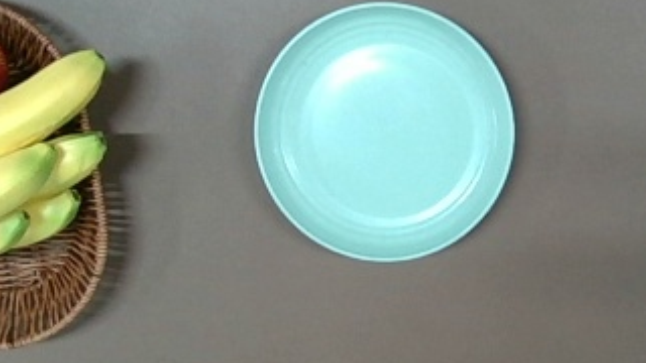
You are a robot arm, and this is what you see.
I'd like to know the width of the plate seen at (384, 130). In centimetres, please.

It measures about 20.0 cm.

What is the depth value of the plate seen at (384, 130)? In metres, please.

That's 0.618 m.

